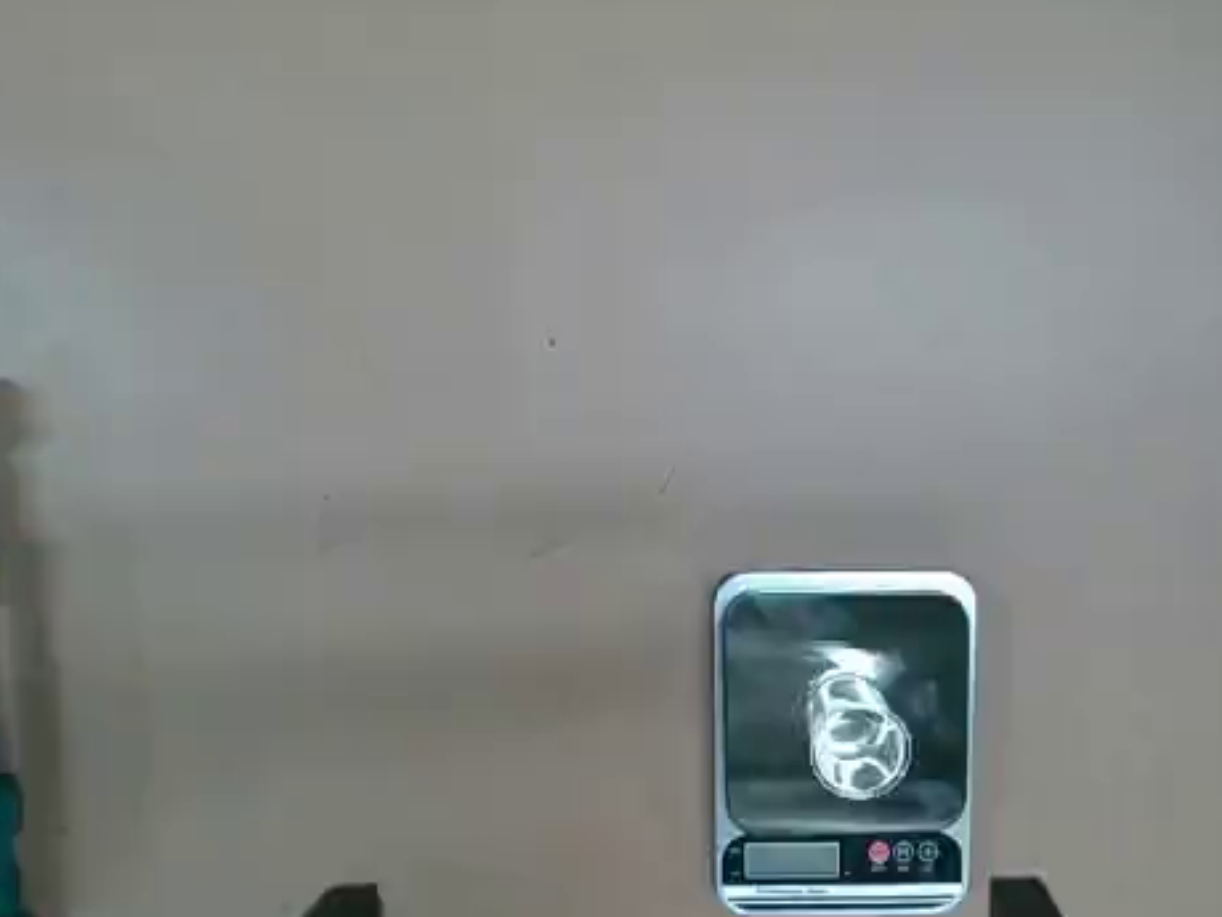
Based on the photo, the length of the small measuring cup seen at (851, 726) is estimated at 7.5 cm.
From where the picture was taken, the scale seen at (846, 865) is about 59.1 cm away.
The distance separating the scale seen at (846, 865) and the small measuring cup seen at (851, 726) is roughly 8.7 cm.
